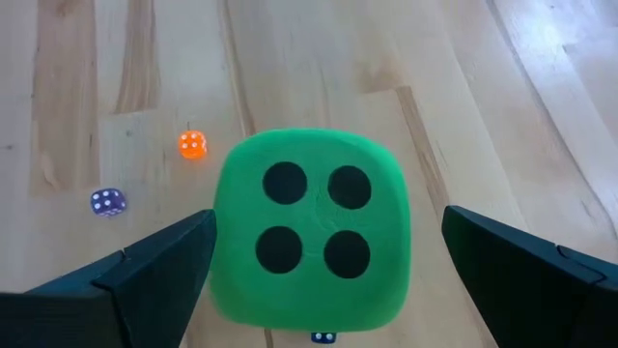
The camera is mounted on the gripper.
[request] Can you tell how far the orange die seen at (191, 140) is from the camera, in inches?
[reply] 7.7 inches
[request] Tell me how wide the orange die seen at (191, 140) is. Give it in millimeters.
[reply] 16 millimeters
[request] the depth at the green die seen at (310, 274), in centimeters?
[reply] 11.3 centimeters
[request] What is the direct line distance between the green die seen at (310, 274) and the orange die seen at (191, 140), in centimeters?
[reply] 12.4 centimeters
